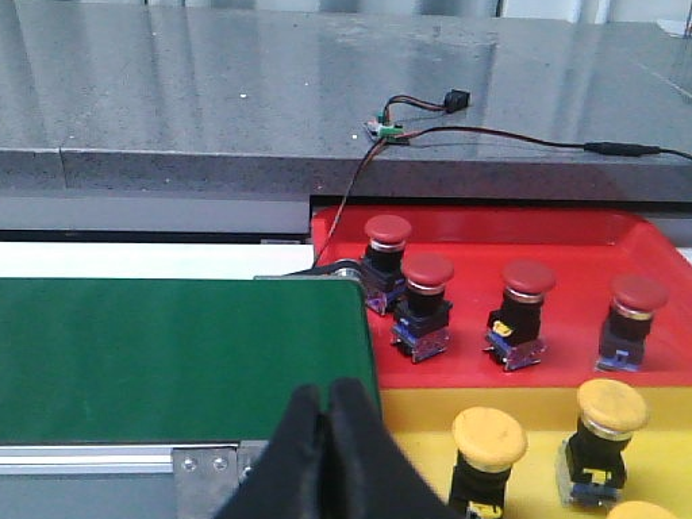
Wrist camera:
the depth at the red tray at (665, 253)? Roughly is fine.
Approximately 61 cm.
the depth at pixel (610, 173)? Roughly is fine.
Approximately 62 cm.
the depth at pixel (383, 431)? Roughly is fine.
Approximately 9 cm.
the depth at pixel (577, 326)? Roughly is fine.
Approximately 55 cm.
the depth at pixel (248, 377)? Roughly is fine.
Approximately 38 cm.
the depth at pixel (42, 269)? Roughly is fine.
Approximately 59 cm.
